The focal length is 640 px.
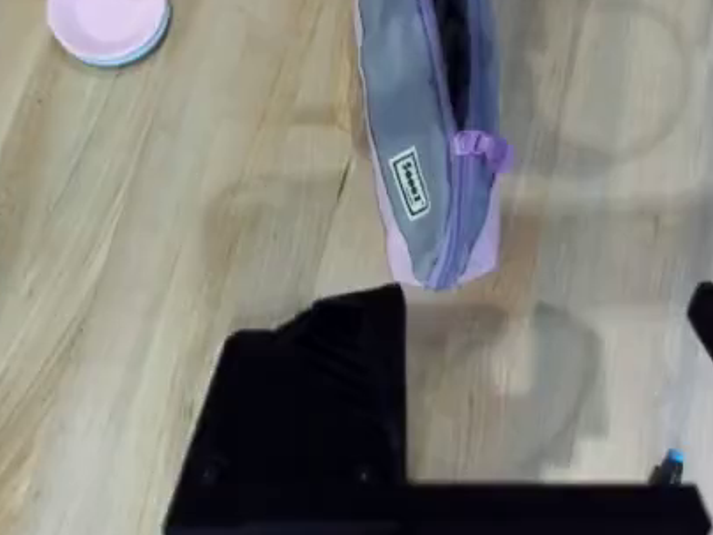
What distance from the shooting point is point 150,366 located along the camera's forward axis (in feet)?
1.376

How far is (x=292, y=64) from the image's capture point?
450mm

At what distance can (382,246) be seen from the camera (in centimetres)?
42.4

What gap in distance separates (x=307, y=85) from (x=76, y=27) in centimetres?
16.2

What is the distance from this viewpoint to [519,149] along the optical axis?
1.413 feet

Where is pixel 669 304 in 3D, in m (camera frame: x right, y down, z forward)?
(0.205, 0.024, 0.407)

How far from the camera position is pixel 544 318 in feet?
1.345

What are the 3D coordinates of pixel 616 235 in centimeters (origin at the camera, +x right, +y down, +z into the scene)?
(17.4, -2.1, 41.7)

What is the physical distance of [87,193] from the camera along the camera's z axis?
1.450 feet

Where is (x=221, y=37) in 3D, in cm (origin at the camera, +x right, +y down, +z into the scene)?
(-9.4, -16.1, 45.6)

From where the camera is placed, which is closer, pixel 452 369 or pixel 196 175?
pixel 452 369

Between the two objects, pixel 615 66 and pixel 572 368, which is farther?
pixel 615 66

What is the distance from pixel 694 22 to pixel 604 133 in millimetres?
109

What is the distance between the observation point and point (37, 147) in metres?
0.450

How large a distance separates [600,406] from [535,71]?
0.231 m

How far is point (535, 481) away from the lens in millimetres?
396

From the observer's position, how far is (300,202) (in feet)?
1.419

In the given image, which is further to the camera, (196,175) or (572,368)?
(196,175)

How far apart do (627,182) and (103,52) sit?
36.5cm

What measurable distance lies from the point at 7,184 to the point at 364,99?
0.245 metres

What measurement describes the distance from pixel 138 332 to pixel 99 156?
124mm
